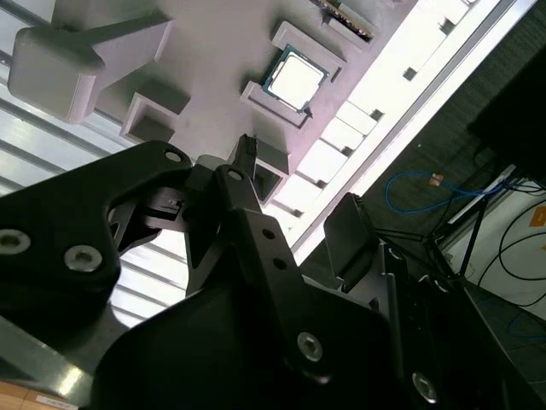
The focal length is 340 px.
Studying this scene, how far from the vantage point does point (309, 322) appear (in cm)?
7.0

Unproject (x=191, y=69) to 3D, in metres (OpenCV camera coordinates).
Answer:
(-0.062, -0.103, 0.260)

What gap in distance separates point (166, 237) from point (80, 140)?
0.124m

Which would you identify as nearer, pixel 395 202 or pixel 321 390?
pixel 321 390

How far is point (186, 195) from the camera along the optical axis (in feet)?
0.343

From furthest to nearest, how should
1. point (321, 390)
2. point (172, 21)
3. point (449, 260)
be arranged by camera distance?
point (449, 260) → point (172, 21) → point (321, 390)

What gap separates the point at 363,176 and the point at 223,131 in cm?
13.5

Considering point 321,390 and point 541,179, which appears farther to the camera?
point 541,179

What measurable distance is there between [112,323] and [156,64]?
0.239 m

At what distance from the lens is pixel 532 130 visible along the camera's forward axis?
967 mm

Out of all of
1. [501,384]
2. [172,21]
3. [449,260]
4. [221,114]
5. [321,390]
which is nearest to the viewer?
[321,390]

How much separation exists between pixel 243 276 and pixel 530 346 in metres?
2.364

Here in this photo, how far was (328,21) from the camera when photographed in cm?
22.4

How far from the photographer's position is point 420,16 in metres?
0.245

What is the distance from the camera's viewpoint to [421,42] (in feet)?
0.835

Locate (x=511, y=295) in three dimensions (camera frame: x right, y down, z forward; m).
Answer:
(1.024, 0.398, 1.430)

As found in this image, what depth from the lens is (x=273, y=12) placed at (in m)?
0.238

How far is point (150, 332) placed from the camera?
61mm

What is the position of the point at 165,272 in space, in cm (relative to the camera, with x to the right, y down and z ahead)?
(-12.2, 8.0, 38.7)

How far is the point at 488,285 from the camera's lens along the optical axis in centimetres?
139.3

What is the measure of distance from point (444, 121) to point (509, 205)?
0.374m

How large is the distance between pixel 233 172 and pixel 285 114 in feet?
0.543

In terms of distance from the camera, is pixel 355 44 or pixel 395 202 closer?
pixel 355 44
